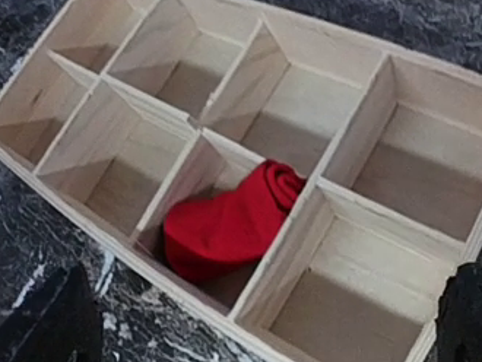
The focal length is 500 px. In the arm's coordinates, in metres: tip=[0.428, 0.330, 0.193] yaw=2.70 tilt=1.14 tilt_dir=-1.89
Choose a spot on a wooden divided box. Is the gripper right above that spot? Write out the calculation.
Wooden divided box: pixel (362, 248)
Where the gripper would land: (359, 348)
Error right in the picture ≈ 0.004 m
Error up in the picture ≈ 0.052 m
Picture right, in the arm's axes = (cos(yaw), sin(yaw)) = (cos(2.70), sin(2.70)) = (-0.904, 0.427)
Picture up, in the arm's axes = (-sin(yaw), cos(yaw)) = (-0.427, -0.904)
Move = error right · picture right + error up · picture up = 0.004 · (-0.904, 0.427) + 0.052 · (-0.427, -0.904) = (-0.026, -0.045) m
New position = tip + move = (0.428, 0.330) + (-0.026, -0.045) = (0.402, 0.285) m
Distance to move = √((-0.026)² + (-0.045)²) = 0.052 m
Lined up (within 0.02 m)? 0.052 ≥ 0.02, so no
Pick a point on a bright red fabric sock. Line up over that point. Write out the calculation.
Bright red fabric sock: pixel (221, 234)
Where the gripper would land: (359, 348)
Error right in the picture ≈ -0.062 m
Error up in the picture ≈ 0.057 m
Picture right, in the arm's axes = (cos(yaw), sin(yaw)) = (cos(2.70), sin(2.70)) = (-0.904, 0.427)
Picture up, in the arm's axes = (-sin(yaw), cos(yaw)) = (-0.427, -0.904)
Move = error right · picture right + error up · picture up = -0.062 · (-0.904, 0.427) + 0.057 · (-0.427, -0.904) = (0.032, -0.078) m
New position = tip + move = (0.428, 0.330) + (0.032, -0.078) = (0.460, 0.252) m
Distance to move = √(0.032² + (-0.078)²) = 0.084 m
Lined up to begin with (within 0.02 m)? 0.084 ≥ 0.02, so no
